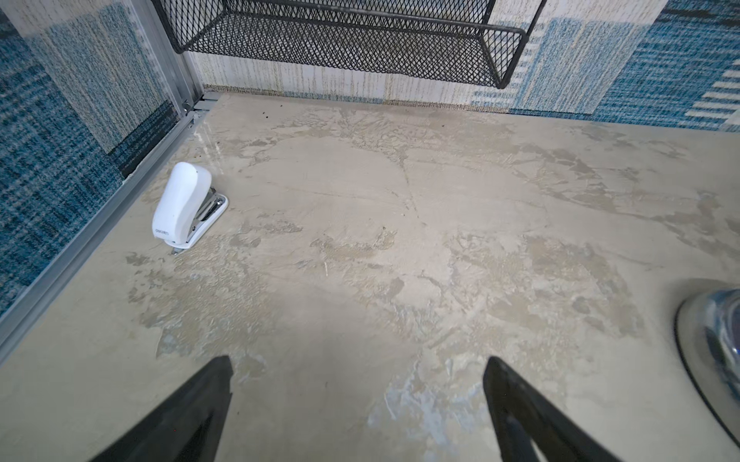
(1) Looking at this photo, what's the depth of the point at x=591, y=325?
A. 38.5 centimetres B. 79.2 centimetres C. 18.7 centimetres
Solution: C
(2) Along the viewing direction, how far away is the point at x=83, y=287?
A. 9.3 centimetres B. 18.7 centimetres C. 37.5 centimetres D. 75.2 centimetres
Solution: B
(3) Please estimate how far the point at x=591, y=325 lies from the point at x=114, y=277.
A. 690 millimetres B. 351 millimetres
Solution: B
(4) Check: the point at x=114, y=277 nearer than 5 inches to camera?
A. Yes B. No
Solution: B
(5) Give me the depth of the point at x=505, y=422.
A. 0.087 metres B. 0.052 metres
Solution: A
